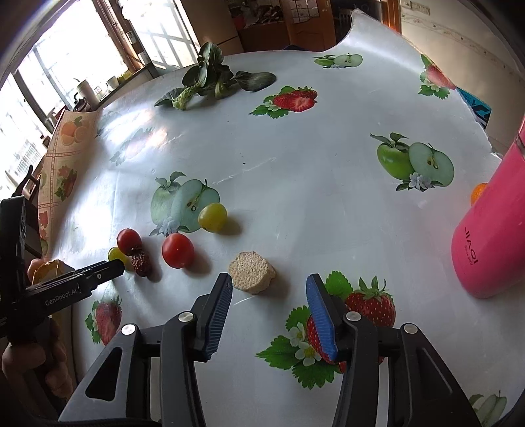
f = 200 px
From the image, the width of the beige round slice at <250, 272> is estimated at 0.031 metres.
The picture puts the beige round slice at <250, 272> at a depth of 0.135 metres.
